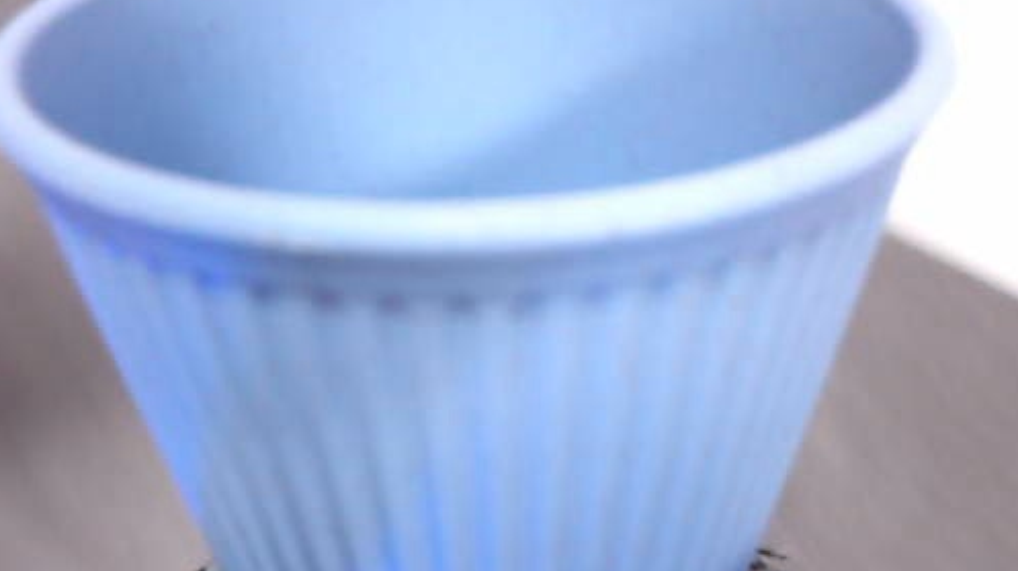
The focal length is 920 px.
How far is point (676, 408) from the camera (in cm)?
6.4
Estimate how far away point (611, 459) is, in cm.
6.6
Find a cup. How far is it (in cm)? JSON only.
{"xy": [476, 373], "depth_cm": 5.8}
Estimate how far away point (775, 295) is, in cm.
6.1
